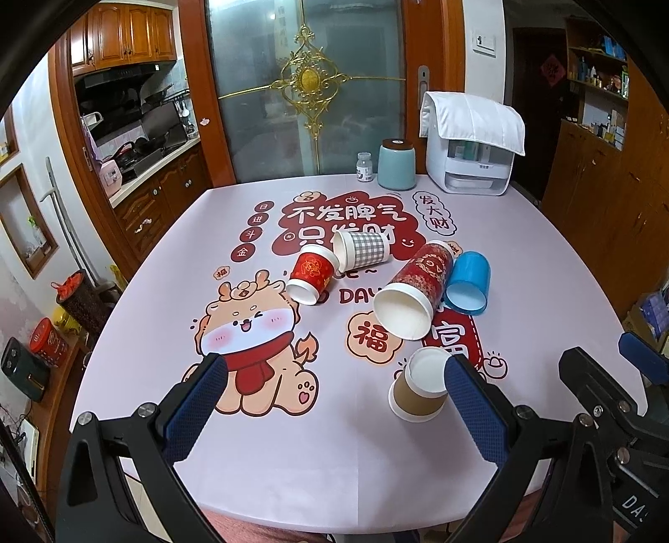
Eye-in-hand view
Compute the position of the small white bottle relative to the camera in m. Axis convention: x right, y down, z forward.
Answer: (0.096, -0.348, 0.712)
Determine the vector, in m, from the camera's origin to the teal canister, with components along x right, y down, z forward.
Answer: (0.173, -0.322, 0.636)
